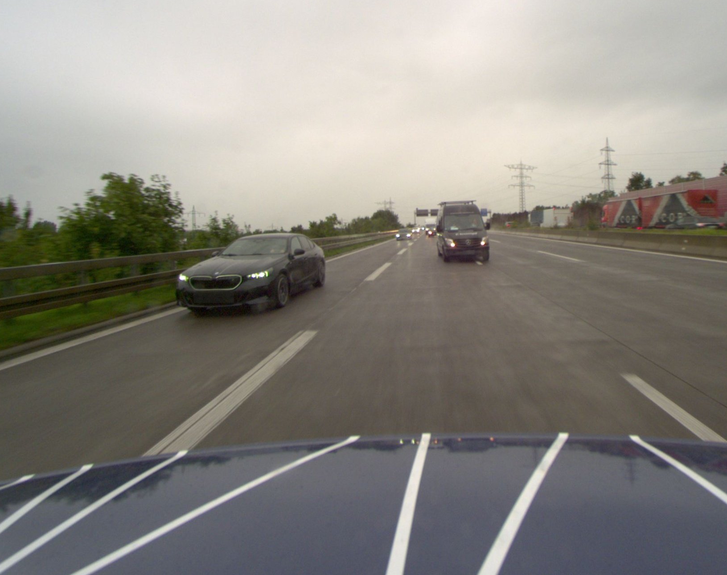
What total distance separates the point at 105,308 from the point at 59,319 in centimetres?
90

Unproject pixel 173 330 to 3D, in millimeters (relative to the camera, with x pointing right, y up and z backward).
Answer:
(-3220, -685, -7942)

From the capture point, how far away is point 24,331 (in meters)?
7.77

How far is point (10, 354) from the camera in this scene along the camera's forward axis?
6691 millimetres

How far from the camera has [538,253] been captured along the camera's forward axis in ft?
64.7

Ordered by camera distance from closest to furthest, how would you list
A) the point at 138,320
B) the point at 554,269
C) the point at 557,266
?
the point at 138,320 < the point at 554,269 < the point at 557,266

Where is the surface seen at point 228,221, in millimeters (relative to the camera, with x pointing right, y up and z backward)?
(-7301, 3843, -24003)

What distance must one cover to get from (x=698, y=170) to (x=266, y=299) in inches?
2554

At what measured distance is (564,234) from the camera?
30.0m

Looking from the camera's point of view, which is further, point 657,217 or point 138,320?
point 657,217

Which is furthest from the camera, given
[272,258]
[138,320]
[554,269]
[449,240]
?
[449,240]

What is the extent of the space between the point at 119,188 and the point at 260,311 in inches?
462

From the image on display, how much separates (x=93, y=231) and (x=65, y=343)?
9252mm

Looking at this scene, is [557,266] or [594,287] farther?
[557,266]

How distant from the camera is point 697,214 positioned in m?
28.8

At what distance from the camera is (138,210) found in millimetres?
16095

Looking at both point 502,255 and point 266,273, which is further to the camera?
point 502,255

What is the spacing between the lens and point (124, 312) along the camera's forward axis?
8.99 metres

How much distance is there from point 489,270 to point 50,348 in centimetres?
1126

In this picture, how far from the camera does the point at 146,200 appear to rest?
17588 mm

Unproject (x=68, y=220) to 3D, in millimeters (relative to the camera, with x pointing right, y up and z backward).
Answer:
(-9691, 2410, -15293)

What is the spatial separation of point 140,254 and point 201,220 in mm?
4156

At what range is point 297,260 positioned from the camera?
9.59 m
